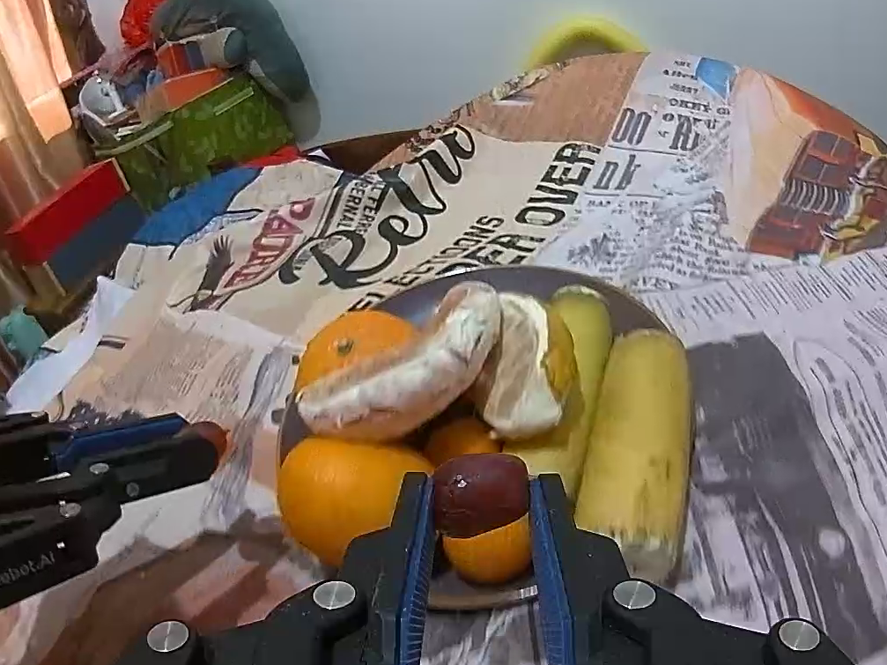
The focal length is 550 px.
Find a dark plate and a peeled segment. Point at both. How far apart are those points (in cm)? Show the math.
Dark plate: pixel (449, 593), depth: about 18.5 cm
Peeled segment: pixel (381, 398), depth: about 18.2 cm
Offset in the image plane: about 7.5 cm
Depth offset = 18.5 - 18.2 = 0.3 cm
Straight-line distance = sqrt(offset in the image plane^2 + depth offset^2) = sqrt(7.5^2 + 0.3^2) = 7.5 cm
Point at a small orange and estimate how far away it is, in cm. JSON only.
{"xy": [337, 490], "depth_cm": 17.7}
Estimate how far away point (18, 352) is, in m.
1.210
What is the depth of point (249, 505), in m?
0.243
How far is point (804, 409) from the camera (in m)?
0.215
